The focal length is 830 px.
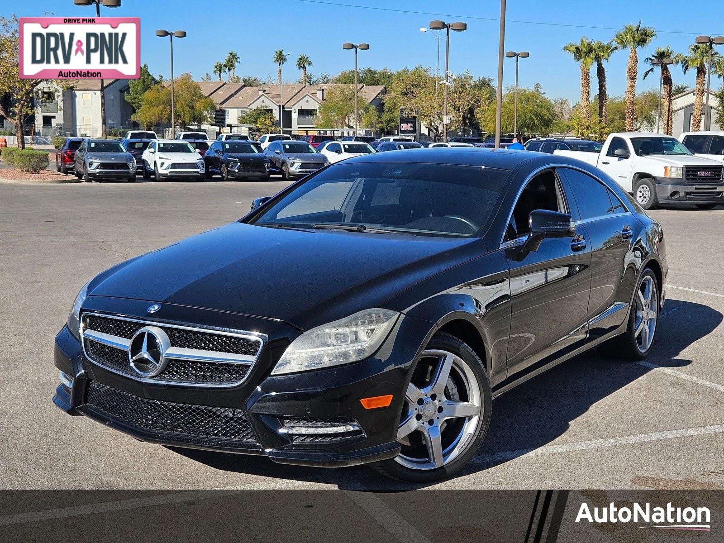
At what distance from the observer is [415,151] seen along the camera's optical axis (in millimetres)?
5965

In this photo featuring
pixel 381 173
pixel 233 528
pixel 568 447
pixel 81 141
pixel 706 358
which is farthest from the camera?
pixel 81 141

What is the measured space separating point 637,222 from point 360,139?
138 feet

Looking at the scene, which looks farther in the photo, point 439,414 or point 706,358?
point 706,358

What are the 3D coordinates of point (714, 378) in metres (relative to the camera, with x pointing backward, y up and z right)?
(-6.04, -0.78, 2.57)

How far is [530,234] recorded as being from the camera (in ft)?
15.9

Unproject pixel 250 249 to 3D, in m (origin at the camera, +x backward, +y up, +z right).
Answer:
(-4.62, 0.12, -0.62)

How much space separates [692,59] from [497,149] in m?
65.4

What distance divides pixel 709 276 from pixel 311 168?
2316 centimetres

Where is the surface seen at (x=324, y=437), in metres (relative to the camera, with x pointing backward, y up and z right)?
(-3.64, -0.73, -0.16)

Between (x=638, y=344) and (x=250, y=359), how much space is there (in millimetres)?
3894

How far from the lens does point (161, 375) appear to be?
12.3 ft

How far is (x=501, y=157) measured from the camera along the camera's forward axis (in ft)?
18.1

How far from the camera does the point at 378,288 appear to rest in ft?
12.8

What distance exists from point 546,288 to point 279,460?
2108mm

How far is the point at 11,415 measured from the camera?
5.02 metres

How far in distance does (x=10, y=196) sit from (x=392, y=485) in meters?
21.7

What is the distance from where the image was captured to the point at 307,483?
406cm

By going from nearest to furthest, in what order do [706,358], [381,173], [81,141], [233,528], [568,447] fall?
[233,528], [568,447], [381,173], [706,358], [81,141]

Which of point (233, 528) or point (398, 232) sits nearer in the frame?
point (233, 528)

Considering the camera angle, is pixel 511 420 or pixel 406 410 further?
pixel 511 420

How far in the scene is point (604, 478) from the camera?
13.7 ft

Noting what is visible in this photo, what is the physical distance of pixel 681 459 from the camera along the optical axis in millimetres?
4438
